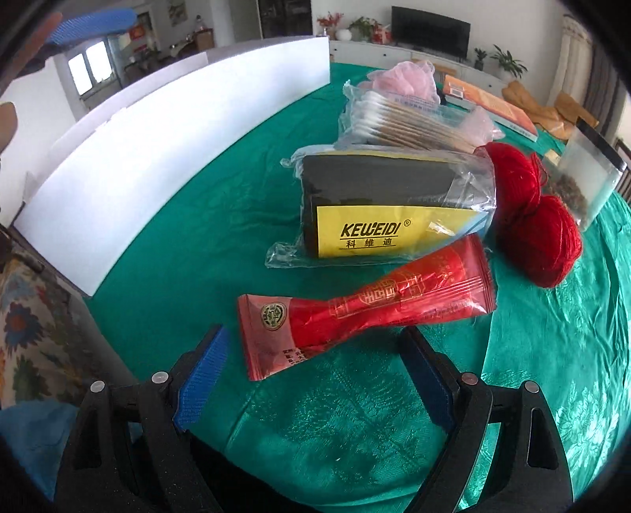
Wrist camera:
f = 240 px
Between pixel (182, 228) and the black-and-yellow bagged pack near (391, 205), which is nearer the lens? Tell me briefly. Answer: Pretty sure it's the black-and-yellow bagged pack near (391, 205).
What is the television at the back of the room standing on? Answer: a long white cabinet
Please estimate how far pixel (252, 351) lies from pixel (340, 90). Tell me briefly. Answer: Around 409 mm.
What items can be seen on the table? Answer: There is a red packet, a bagged black pack with a yellow KEWEIDI label, a bag of cotton swabs, red yarn, a clear jar with a dark lid, an orange and white box, and a white board on a green cover.
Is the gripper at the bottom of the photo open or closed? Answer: The gripper is open, with its two jaws spread apart.
